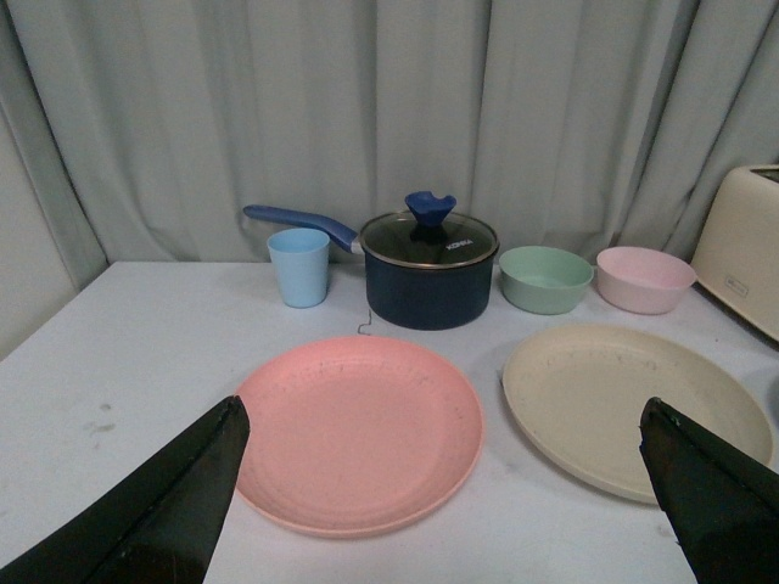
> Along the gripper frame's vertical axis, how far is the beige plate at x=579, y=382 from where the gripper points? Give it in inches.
down by 9.8 inches
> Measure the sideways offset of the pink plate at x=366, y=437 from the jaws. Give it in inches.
left by 1.1 inches
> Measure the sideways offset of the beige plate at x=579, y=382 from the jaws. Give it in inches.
right by 7.3 inches
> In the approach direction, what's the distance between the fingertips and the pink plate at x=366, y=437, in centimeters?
about 23.5 centimeters
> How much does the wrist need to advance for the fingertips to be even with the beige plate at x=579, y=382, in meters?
about 0.306 meters
